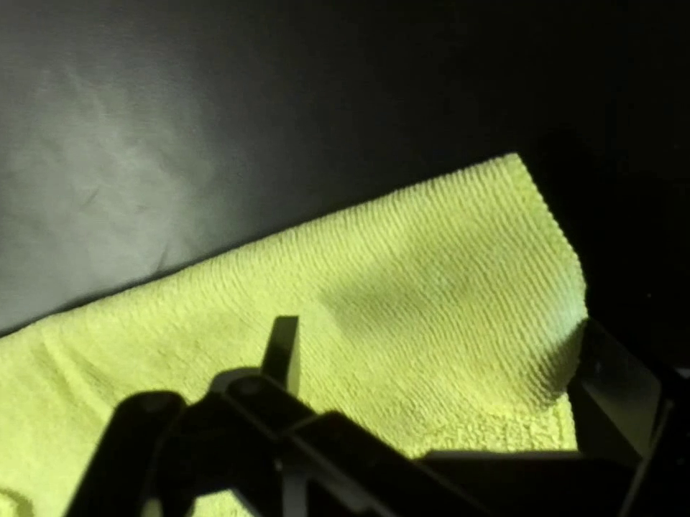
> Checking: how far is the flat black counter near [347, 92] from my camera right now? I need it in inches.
I'd estimate 6.2in.
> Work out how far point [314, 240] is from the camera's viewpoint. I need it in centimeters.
I'd estimate 16.6cm.
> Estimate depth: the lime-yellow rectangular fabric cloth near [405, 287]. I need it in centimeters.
The depth is 16.1cm.
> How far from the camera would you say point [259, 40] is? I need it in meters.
0.158m from the camera.
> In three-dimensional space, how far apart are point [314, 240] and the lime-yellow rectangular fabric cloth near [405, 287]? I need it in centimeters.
Somewhere around 3.2cm.
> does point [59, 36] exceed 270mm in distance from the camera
No
